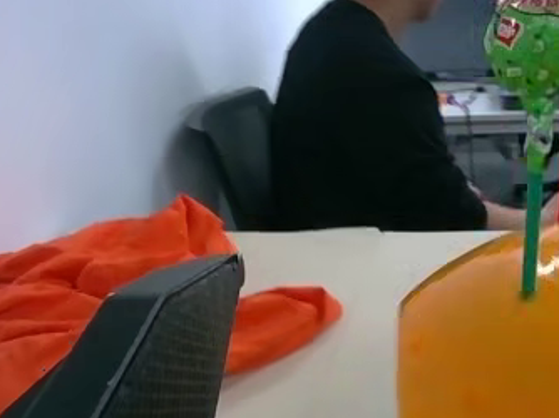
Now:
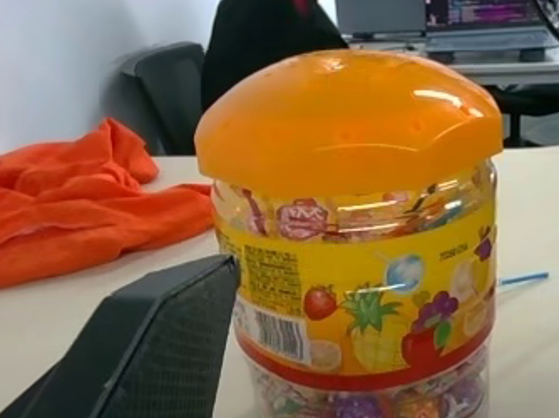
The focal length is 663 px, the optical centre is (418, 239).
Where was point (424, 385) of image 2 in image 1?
out of view
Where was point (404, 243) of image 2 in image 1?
out of view
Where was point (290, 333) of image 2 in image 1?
out of view
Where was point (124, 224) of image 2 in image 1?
hidden
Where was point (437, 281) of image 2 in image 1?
out of view
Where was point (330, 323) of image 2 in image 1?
out of view
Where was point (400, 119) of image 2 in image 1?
out of view
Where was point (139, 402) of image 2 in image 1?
on the gripper
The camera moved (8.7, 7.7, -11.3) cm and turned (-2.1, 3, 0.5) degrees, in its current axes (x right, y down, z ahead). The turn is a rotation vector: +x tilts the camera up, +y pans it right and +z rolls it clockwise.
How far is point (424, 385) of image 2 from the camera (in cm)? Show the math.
In image 1: out of view, so can't triangulate
Depth ≈ 28.8 cm
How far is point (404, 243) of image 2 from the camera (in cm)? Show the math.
In image 1: out of view, so can't triangulate
Depth ≈ 25.8 cm
